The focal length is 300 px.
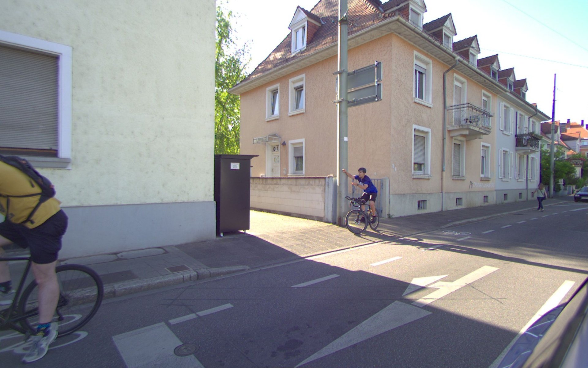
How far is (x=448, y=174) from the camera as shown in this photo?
50.7ft

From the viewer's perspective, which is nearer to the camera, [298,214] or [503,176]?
[298,214]

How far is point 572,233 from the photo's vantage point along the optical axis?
9.07 meters

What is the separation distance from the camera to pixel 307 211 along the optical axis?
10.8 metres

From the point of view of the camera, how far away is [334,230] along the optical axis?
28.5 feet

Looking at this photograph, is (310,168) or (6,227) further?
(310,168)

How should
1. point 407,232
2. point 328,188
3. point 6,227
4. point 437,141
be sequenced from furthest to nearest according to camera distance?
point 437,141
point 328,188
point 407,232
point 6,227

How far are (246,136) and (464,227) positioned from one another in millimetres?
14089

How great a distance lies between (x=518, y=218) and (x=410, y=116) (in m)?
6.25

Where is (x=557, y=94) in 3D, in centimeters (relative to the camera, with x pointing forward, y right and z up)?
(3074, 2706, 832)

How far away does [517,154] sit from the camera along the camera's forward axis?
2325 cm

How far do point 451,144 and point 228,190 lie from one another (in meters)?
13.0

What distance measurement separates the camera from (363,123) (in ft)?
43.1

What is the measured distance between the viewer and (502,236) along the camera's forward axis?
8678 mm

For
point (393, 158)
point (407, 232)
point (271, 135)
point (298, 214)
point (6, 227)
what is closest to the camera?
point (6, 227)

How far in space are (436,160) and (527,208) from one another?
771 centimetres

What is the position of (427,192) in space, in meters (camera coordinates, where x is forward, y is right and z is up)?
(13.95, 6.30, -0.52)

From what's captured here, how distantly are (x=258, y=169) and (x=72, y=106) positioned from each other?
552 inches

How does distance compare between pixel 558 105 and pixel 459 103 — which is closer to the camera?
pixel 459 103

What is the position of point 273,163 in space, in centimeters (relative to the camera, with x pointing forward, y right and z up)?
(1865, -100, 102)

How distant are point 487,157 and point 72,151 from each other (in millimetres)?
22030

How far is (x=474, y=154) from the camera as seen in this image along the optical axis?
57.9 ft

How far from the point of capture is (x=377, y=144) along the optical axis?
12.6 meters
